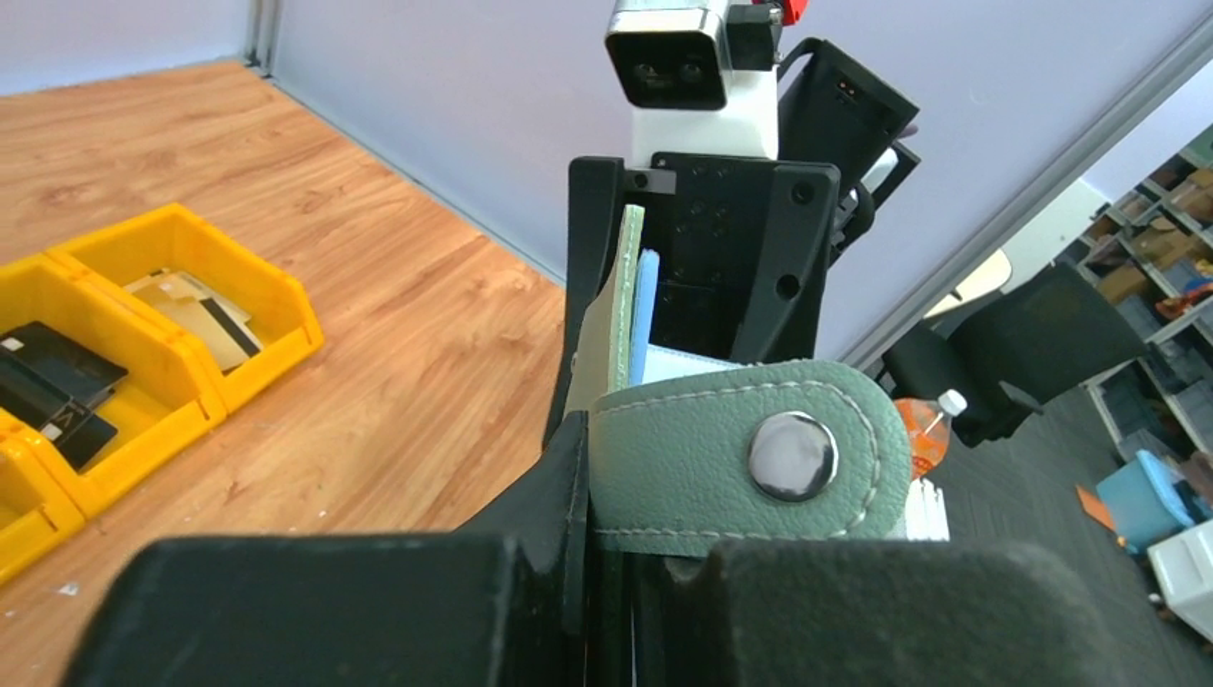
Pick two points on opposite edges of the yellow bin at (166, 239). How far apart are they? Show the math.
True span ≈ 18.4 cm
Edges: (122, 224), (288, 368)
Span in pixels = sqrt((288 - 122)^2 + (368 - 224)^2) = 220 px
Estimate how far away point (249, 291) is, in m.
0.59
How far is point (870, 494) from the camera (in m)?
0.07
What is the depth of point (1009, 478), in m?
3.03
